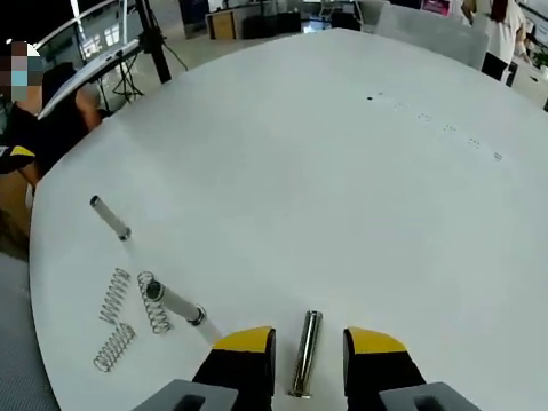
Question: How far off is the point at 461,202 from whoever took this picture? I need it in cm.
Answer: The point at 461,202 sits about 19.4 cm away.

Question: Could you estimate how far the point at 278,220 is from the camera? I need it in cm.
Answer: Around 20.9 cm.

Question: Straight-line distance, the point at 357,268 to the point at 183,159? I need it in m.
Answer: Roughly 0.239 m in a straight line.

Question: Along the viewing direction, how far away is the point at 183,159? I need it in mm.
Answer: I'd say 291 mm.

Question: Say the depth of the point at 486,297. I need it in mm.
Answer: Looks like 130 mm.

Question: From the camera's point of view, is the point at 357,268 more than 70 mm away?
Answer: yes

